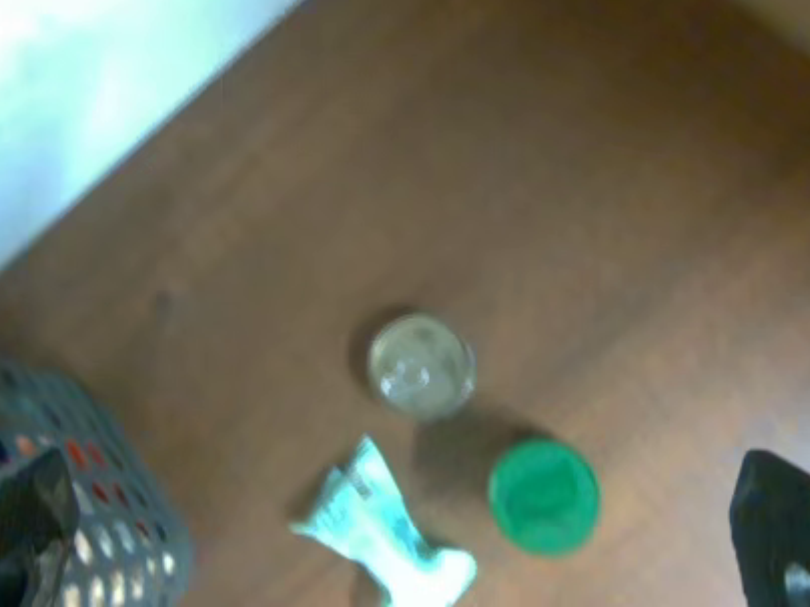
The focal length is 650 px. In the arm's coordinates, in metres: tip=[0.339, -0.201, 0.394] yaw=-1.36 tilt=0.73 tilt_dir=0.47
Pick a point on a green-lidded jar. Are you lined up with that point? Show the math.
Green-lidded jar: pixel (544, 487)
Spot straight below the gripper: (529, 437)
Offset right in the image ~ 0.011 m
Offset up in the image ~ -0.028 m
Image right, in the arm's axes = (cos(yaw), sin(yaw)) = (cos(-1.36), sin(-1.36)) = (0.209, -0.978)
Image up, in the arm's axes = (-sin(yaw), cos(yaw)) = (0.978, 0.209)
Move = offset right * image right + offset up * image up = 0.011 * (0.209, -0.978) + (-0.028) * (0.978, 0.209) = (-0.025, -0.017) m
Goal = tip + move = (0.339, -0.201) + (-0.025, -0.017) = (0.314, -0.218) m
Distance to move = sqrt((-0.025)**2 + (-0.017)**2) = 0.030 m
Lined up (within 0.02 m)? 0.030 >= 0.02, so no
